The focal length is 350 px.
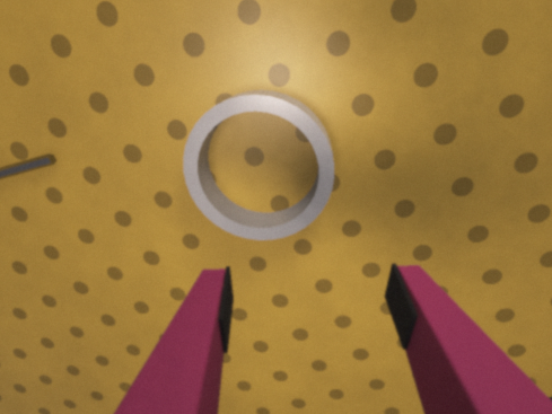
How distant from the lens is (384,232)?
0.824 ft

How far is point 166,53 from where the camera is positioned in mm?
217

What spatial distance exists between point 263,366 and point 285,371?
0.066 ft

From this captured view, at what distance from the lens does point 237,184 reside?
0.814ft

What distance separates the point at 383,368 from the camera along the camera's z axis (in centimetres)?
30.5

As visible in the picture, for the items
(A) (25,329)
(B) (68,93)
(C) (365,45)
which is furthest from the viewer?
(A) (25,329)

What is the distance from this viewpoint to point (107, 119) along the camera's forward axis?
0.238 m

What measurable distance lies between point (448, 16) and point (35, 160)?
28.1 cm

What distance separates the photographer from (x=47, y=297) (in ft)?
1.028

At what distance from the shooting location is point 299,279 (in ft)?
0.905

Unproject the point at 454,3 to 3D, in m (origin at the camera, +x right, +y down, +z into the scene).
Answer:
(0.097, -0.110, 0.190)

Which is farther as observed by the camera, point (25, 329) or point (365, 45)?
point (25, 329)

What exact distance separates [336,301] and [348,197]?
0.296 ft

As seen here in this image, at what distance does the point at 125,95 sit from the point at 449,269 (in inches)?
10.10

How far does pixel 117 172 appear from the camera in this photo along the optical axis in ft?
0.834

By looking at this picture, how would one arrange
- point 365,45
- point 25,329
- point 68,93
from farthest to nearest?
point 25,329 → point 68,93 → point 365,45

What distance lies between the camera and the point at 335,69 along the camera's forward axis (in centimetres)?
21.0

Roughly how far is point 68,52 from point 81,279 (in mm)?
181

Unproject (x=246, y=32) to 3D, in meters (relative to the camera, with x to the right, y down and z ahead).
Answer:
(-0.017, -0.103, 0.207)

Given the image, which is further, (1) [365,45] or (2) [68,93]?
(2) [68,93]

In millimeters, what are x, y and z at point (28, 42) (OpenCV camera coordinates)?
(-157, -105, 223)

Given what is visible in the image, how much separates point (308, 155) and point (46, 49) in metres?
0.180
